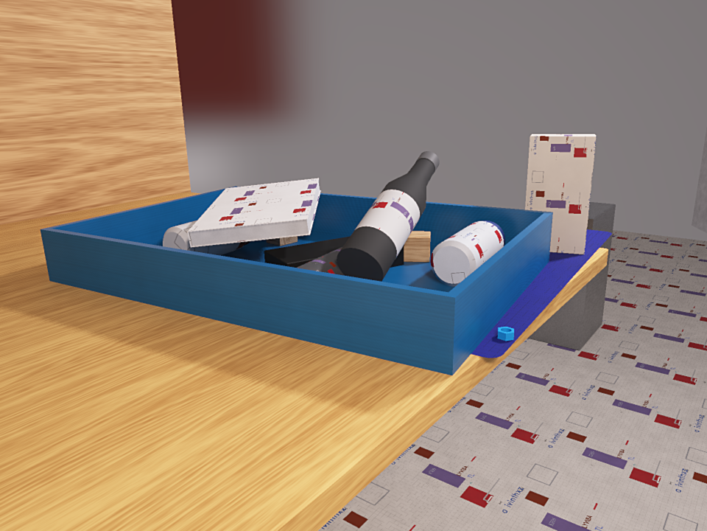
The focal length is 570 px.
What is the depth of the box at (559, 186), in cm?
86.7
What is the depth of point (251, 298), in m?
0.615
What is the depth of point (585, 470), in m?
1.839
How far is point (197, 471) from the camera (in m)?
0.391
